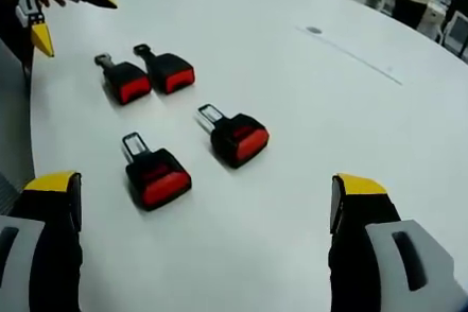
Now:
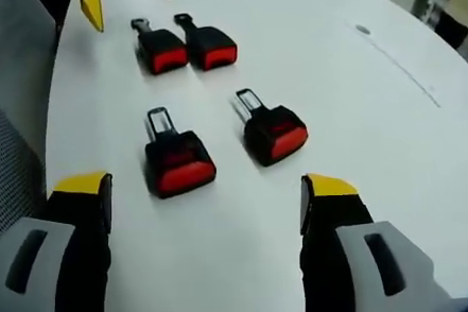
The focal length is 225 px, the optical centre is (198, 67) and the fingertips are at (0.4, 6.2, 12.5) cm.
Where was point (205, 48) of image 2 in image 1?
[165, 74]
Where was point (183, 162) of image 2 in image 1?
[161, 176]
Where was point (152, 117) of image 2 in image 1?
[127, 142]
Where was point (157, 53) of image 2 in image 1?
[122, 85]
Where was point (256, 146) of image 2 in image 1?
[223, 153]
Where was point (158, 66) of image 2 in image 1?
[125, 96]
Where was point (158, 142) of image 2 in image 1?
[136, 163]
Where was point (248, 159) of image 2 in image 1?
[218, 165]
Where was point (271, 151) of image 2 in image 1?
[236, 154]
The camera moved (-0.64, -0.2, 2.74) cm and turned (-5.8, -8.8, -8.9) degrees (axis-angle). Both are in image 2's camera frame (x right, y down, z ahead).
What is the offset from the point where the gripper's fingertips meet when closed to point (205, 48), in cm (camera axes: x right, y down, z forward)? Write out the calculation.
Match in image 1: (165, 74)
Lens distortion: small
Without the rotation = (165, 74) rotated by (5.8, 8.8, 8.9) degrees = (201, 49)
Shift in x = 201 - 205 = -4 px, too small to triangulate
Depth by eye ≈ 27.9 cm
Right of the camera = (x - centre x) × depth / focal length = (205 - 198) × 27.9 / 225 = 0.9 cm
Down from the camera = (y - centre y) × depth / focal length = (48 - 67) × 27.9 / 225 = -2.4 cm
From the fingertips = (right, down, depth) - fingertips = (0.9, -2.4, 27.9) - (0.4, 6.2, 12.5) = (0.5, -8.6, 15.4) cm
Would the fingertips close on that exact spot? no
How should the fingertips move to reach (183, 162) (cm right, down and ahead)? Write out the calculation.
Match in image 1: (161, 176)
Lens distortion: too large to triangulate
Depth by eye ≈ 16.6 cm
Right of the camera ≈ -1.1 cm
Down from the camera ≈ 7.5 cm
From the fingertips = (right, down, depth) - fingertips = (-1.1, 7.5, 16.6) - (0.4, 6.2, 12.5) = (-1.5, 1.3, 4.1) cm
Would the fingertips close on that exact spot? no
